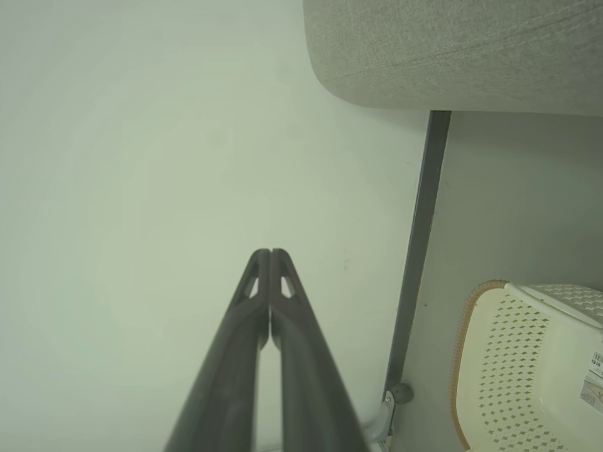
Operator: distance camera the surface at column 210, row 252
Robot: 65.9 cm
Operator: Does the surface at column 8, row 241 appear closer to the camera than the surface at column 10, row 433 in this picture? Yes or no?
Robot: yes
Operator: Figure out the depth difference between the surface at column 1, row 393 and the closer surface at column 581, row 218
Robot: 20.6 cm
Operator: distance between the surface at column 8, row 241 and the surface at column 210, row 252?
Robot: 37.2 cm
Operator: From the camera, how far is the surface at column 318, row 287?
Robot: 76.2 cm
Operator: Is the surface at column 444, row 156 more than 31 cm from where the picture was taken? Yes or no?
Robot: yes
